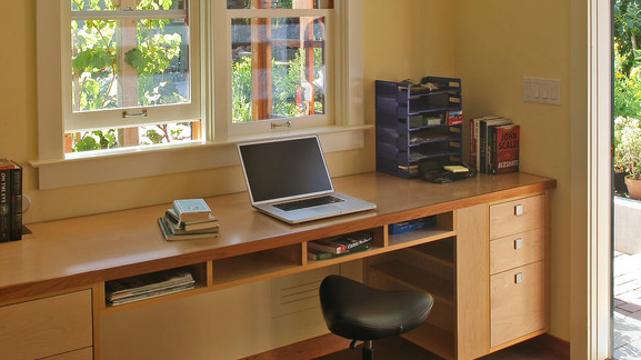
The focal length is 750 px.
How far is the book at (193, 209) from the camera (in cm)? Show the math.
Opposite edges: (165, 213), (211, 210)
Real size ≈ 15.8 cm
Apparent size = √((211 − 165)² + (213 − 210)²) = 46 px
Depth = focal length × real size / apparent size = 750 × 15.8 / 46 = 257.6 cm
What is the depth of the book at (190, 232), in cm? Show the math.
Opposite edges: (159, 228), (219, 232)
Real size ≈ 20.6 cm
Apparent size = √((219 − 159)² + (232 − 228)²) = 60 px
Depth = focal length × real size / apparent size = 750 × 20.6 / 60 = 257.5 cm
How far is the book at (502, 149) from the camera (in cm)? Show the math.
Opposite edges: (505, 124), (504, 173)
Real size ≈ 23.7 cm
Apparent size = √((505 − 504)² + (173 − 124)²) = 49 px
Depth = focal length × real size / apparent size = 750 × 23.7 / 49 = 362.8 cm
